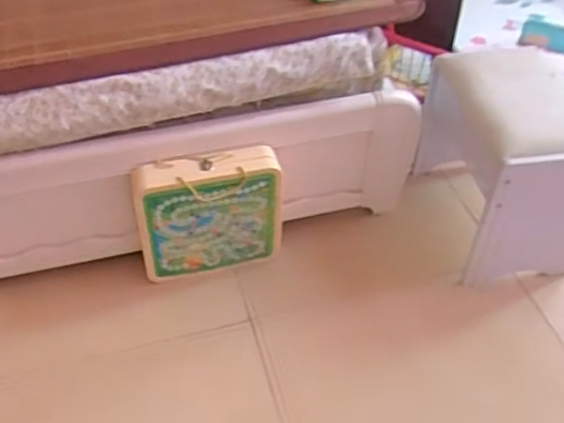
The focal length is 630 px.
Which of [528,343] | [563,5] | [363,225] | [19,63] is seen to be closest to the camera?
[19,63]

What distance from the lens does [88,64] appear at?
126.1 cm

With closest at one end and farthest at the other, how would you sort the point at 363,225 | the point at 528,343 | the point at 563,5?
the point at 528,343 → the point at 363,225 → the point at 563,5

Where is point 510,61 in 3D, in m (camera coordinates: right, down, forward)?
(0.531, -0.350, 1.463)

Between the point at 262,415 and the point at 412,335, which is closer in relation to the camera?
the point at 262,415

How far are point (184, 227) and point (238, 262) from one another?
0.18 metres

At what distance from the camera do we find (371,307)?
144.8 cm

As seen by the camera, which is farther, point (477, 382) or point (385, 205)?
point (385, 205)

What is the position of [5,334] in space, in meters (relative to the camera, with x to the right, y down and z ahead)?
(-0.582, 0.258, 1.314)

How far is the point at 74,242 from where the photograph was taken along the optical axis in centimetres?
139.8

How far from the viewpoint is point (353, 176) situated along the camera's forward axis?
5.018 ft

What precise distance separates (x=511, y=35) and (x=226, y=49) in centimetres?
135.2

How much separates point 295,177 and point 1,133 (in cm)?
64.5

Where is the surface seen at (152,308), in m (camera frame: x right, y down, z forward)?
(-0.291, 0.217, 1.406)

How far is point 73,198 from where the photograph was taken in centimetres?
131.8

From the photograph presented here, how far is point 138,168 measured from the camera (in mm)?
1286

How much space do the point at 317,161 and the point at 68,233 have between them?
58.4cm

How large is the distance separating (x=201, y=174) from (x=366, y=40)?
17.73 inches

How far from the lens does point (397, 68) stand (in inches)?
69.52

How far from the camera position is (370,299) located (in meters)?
1.46

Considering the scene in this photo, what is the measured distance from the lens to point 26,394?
1.24 metres

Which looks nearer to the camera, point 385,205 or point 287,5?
point 287,5

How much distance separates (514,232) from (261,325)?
0.58 m
